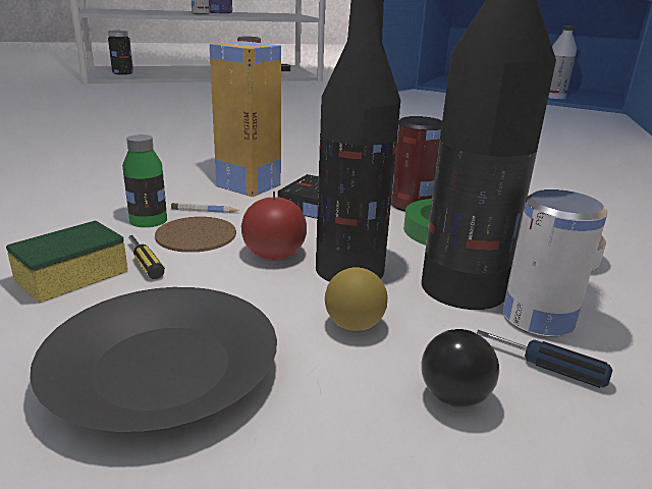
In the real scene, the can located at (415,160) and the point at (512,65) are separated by 29.1 centimetres, point to point.
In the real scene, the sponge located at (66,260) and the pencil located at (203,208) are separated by 23.4 centimetres, point to point.
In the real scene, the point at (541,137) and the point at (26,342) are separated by 107.6 centimetres, point to point.
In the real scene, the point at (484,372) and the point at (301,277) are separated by 24.8 centimetres, point to point.
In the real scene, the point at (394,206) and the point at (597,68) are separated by 130.4 centimetres, point to point.
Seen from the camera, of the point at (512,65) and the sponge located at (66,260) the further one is the sponge located at (66,260).
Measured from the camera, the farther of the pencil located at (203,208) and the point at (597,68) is the point at (597,68).
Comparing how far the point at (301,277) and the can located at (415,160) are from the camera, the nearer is the point at (301,277).
